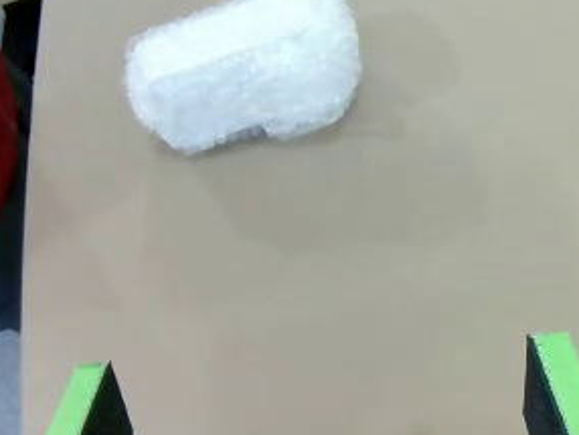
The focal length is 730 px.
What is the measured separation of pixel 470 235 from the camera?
0.476 m

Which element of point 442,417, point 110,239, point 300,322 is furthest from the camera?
point 110,239

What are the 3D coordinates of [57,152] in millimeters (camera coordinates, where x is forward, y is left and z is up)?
(558, 183, 49)

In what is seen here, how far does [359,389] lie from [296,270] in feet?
0.297

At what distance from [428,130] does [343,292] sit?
12.8cm

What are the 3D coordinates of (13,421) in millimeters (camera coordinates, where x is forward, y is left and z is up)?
(1487, 600, -451)

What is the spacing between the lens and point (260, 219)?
0.509m

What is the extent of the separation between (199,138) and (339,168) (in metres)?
0.099

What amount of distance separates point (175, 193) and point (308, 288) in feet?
0.399

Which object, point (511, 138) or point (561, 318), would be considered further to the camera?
point (511, 138)

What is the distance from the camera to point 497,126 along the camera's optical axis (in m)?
0.496

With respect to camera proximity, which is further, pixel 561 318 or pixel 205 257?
pixel 205 257

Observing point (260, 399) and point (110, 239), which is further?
point (110, 239)

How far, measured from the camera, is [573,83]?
494mm

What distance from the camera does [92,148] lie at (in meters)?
0.553

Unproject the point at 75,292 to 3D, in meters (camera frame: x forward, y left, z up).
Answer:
(0.518, 0.155, -0.056)

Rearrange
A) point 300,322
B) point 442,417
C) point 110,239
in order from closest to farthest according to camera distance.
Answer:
point 442,417 → point 300,322 → point 110,239

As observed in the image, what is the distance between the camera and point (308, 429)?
18.05 inches

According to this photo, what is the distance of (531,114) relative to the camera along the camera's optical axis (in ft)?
1.618

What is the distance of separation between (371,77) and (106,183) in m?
0.212

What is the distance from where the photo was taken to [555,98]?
0.494 meters

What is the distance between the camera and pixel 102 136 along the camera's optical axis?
1.819 feet

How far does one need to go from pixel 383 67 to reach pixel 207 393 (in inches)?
10.33
